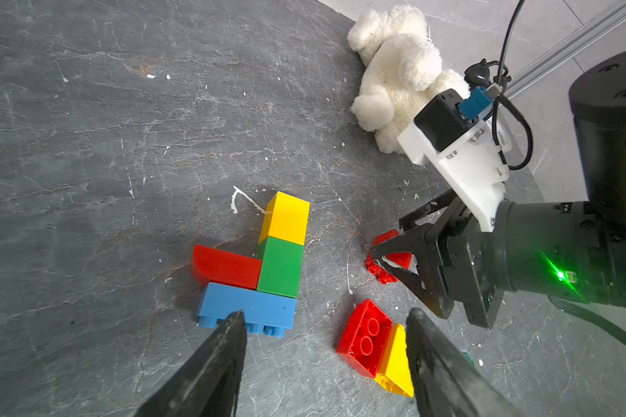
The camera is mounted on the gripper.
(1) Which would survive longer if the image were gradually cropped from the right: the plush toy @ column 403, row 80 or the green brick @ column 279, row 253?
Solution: The green brick.
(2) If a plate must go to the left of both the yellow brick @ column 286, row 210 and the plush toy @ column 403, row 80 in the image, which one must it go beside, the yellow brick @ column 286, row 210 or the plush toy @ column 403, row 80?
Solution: The yellow brick.
